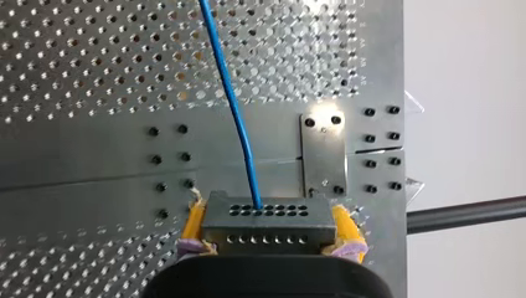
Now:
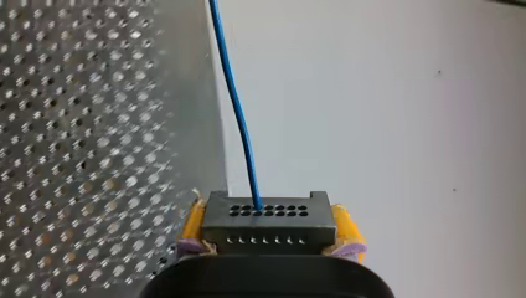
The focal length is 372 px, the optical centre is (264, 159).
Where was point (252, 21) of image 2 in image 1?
out of view
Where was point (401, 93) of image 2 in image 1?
out of view
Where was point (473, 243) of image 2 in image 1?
out of view
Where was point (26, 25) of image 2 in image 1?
out of view
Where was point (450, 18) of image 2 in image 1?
out of view
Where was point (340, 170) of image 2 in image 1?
[500, 21]
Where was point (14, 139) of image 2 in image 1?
out of view
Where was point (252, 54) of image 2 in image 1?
out of view
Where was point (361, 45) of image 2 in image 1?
out of view
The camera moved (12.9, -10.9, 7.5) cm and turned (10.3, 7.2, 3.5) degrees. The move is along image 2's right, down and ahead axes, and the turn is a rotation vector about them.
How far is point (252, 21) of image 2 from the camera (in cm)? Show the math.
In image 1: out of view, so can't triangulate
Depth by eye ~ 40.5 cm
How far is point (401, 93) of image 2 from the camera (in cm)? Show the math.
In image 1: out of view, so can't triangulate
Depth by eye ~ 46.0 cm
